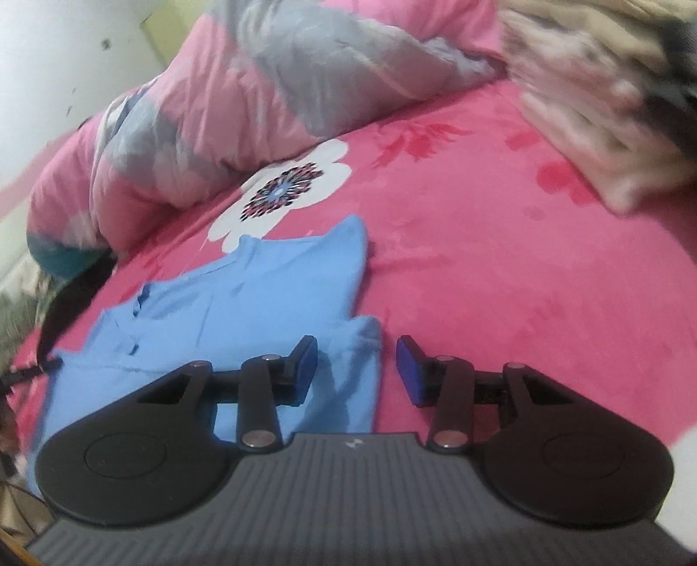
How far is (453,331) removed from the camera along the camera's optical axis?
15.6cm

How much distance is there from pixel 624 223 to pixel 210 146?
1.779 ft

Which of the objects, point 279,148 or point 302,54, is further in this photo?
point 279,148

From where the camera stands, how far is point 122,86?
145.0 cm

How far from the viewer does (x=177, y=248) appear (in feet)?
1.565

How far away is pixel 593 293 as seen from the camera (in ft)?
0.434

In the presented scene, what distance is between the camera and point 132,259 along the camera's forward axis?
1.863 ft

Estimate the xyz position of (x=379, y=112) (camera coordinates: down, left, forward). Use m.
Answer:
(-0.252, -0.041, 0.484)

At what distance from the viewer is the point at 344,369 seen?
0.472 ft

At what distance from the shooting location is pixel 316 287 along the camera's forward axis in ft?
0.707

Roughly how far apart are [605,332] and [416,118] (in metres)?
0.419

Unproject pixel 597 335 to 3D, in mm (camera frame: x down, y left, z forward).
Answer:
(30, -111, 116)

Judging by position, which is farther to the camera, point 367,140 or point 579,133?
point 367,140

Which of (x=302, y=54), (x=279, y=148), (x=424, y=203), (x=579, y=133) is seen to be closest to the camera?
(x=579, y=133)

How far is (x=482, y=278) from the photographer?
17.5 centimetres

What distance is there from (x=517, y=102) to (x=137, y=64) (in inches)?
95.92

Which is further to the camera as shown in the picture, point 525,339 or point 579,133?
point 579,133

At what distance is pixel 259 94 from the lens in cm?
46.5

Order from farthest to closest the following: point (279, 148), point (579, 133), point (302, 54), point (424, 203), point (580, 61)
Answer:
point (279, 148), point (302, 54), point (424, 203), point (579, 133), point (580, 61)

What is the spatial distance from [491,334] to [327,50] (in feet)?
1.514

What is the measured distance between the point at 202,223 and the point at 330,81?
30.6cm

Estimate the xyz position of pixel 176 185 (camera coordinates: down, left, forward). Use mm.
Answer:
(-148, 316, 504)

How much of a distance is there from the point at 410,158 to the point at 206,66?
1.260 feet
